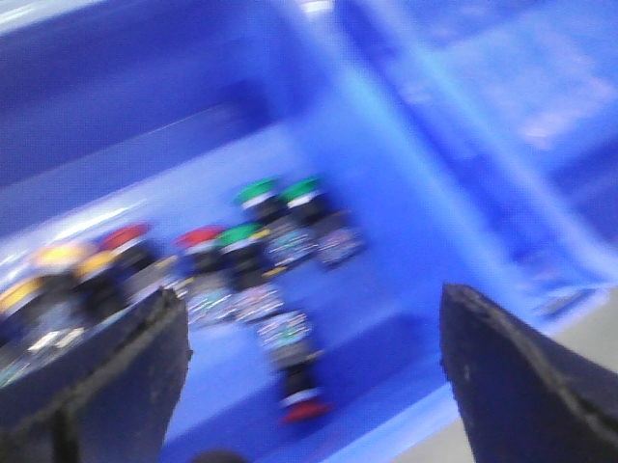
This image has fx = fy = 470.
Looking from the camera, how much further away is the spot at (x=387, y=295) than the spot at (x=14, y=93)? 2.8 inches
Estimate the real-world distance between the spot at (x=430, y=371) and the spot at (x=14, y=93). 14.0 inches
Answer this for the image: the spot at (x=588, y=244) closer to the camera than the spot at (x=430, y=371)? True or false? True
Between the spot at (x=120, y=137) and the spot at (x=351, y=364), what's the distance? 10.8 inches
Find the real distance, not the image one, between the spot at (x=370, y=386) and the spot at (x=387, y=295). 2.9 inches
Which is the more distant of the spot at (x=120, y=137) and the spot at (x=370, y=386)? The spot at (x=120, y=137)
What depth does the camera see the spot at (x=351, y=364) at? 14.7 inches
